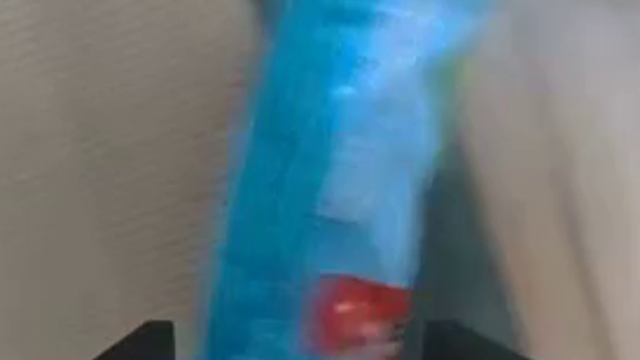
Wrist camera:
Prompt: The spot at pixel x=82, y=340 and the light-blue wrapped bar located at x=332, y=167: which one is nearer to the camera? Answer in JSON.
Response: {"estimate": "light-blue wrapped bar located at x=332, y=167"}

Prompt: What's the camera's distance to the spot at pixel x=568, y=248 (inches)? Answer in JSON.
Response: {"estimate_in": 5.3}

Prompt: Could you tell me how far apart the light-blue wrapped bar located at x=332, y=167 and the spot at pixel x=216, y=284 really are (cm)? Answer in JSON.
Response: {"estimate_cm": 2.5}

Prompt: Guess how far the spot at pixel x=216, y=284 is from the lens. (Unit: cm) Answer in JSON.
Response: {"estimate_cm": 11.2}

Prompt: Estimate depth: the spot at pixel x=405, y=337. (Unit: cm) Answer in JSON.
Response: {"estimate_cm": 13.4}

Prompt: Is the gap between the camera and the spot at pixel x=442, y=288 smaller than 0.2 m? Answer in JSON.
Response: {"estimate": true}

